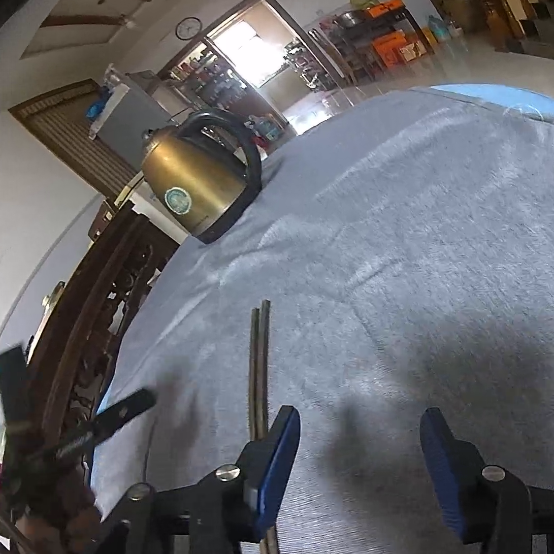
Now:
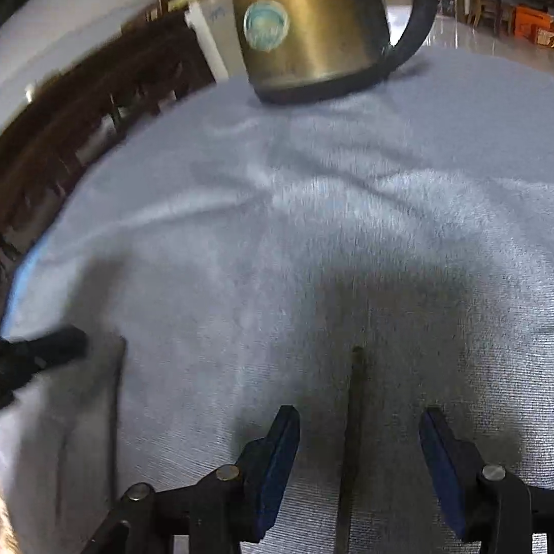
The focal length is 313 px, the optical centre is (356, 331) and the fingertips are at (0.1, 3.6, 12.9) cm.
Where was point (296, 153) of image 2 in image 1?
[225, 257]
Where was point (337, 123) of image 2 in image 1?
[240, 230]
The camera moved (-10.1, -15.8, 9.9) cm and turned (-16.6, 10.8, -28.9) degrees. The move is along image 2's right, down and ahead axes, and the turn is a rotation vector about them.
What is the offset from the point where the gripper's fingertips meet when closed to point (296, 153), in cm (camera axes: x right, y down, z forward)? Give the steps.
Same point in image 1: (225, 257)
Lens distortion: large, but it has little effect on this depth
With the camera's turn undone = (225, 257) rotated by (16.6, -10.8, 28.9) degrees = (217, 51)
Shift in y = 51 - 153 = -102 px
Pixels from centre = 51 - 331 = -280 px
Depth = (focal length * move down - pixels from centre * move ahead) / shift = (313 * (-15.8) - (-280) * 9.9) / (-102) = (-4945.4 - (-2772)) / (-102) = -2173.4 / (-102) = 21.3 cm
Right of the camera: about -4.7 cm
Down from the camera: about -14.0 cm
Offset = (right, down, depth) - fingertips = (-4.7, -14.0, 21.3) - (0.1, 3.6, 12.9) = (-4.8, -17.6, 8.4) cm
Would closing now pinch that exact spot? no
